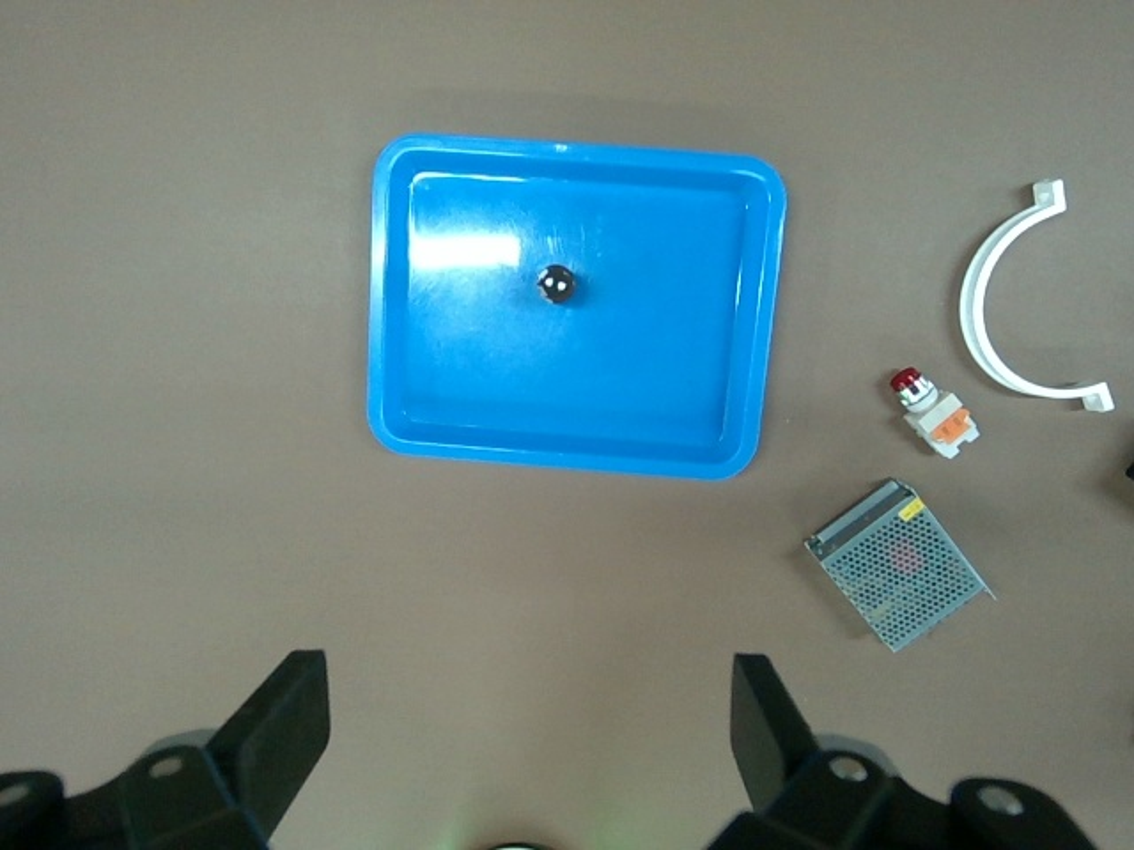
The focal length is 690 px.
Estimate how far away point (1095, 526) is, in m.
0.615
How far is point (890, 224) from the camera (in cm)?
57.6
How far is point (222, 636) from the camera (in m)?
0.664
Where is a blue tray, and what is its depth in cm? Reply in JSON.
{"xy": [635, 376], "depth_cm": 60.4}
